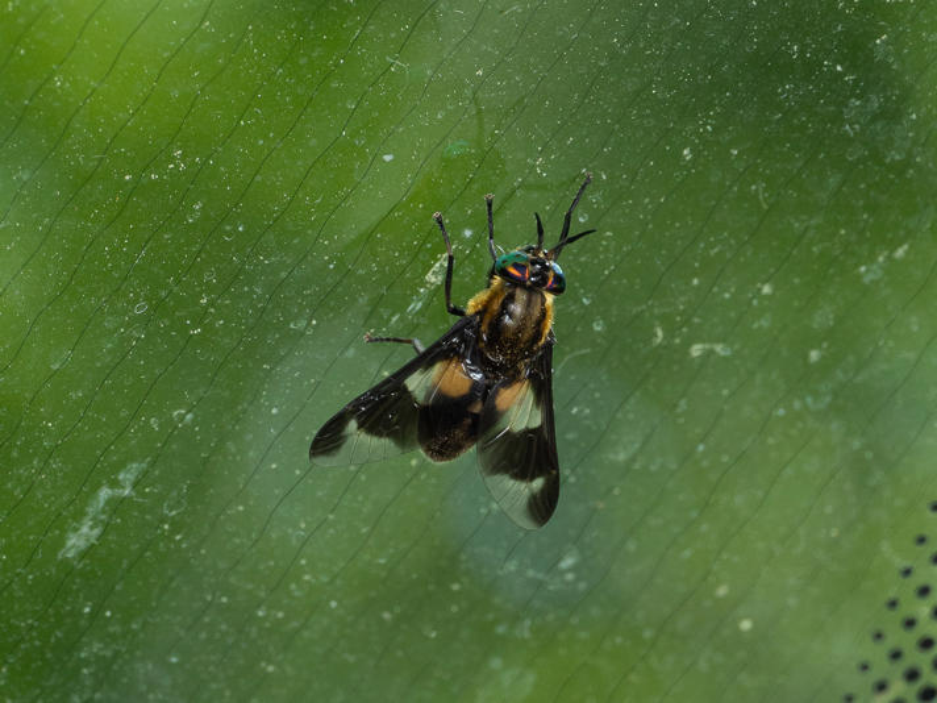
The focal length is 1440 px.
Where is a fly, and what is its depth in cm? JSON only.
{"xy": [475, 382], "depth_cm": 5.6}
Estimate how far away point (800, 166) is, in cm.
5.9
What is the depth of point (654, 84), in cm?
5.6
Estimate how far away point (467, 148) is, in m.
0.056
